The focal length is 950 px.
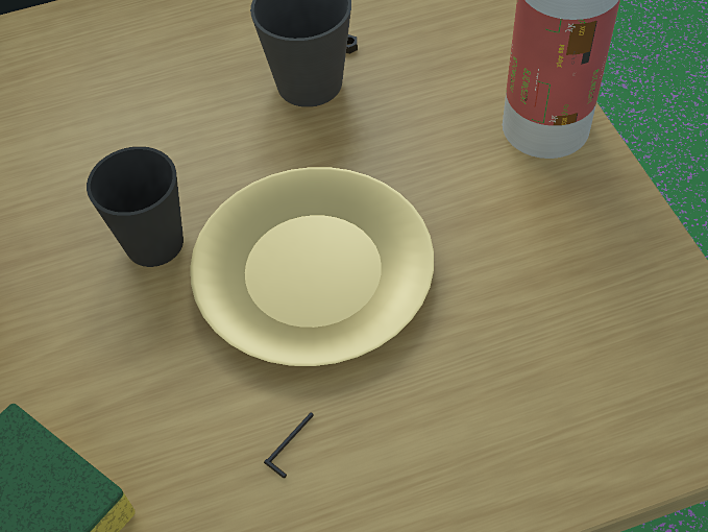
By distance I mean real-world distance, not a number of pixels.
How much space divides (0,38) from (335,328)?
1.599 feet

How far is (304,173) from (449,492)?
0.30 metres

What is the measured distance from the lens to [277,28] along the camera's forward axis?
0.86 metres

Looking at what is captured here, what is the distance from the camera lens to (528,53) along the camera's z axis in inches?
29.03

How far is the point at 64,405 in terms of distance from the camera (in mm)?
698

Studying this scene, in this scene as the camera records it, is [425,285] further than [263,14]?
No

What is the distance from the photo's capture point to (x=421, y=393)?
69.0cm

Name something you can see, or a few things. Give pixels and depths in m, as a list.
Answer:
- cup (300, 17): 0.861 m
- plate (312, 266): 0.756 m
- sponge (37, 497): 0.614 m

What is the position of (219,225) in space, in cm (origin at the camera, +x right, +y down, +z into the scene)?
(-11.0, -3.3, 77.0)

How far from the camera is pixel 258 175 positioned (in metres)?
0.82

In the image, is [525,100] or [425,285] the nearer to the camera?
[425,285]

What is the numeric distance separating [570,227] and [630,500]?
232 millimetres

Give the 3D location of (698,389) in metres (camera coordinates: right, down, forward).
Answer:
(0.247, 0.089, 0.682)

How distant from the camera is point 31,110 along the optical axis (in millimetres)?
879

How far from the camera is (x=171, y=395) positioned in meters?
0.70

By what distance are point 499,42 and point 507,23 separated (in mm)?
28

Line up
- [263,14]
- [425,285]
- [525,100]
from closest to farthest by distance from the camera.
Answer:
[425,285], [525,100], [263,14]

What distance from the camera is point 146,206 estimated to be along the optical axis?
2.553ft
